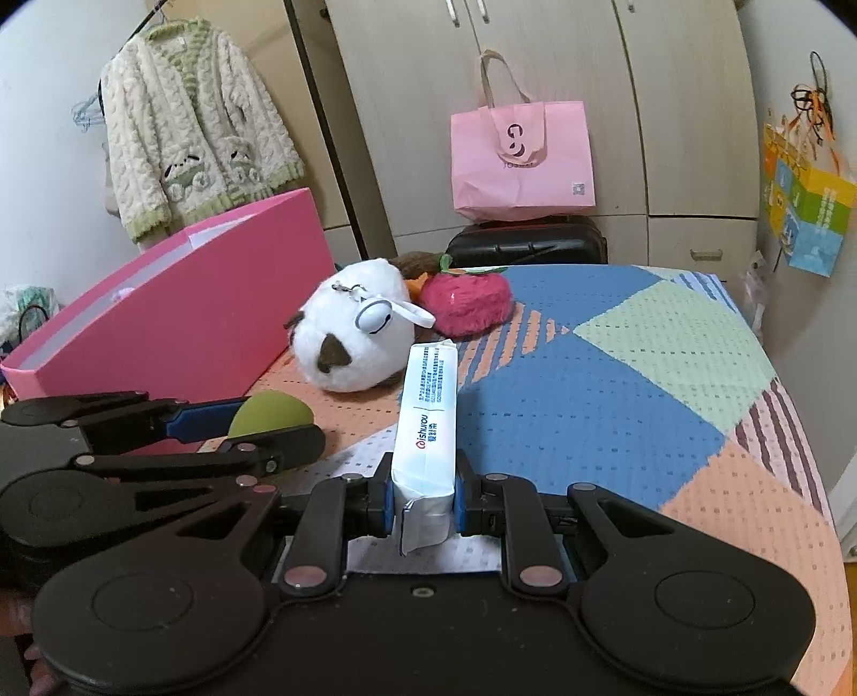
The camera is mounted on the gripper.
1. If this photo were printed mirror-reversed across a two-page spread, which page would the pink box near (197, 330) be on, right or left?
right
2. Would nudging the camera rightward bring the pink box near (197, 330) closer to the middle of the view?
no
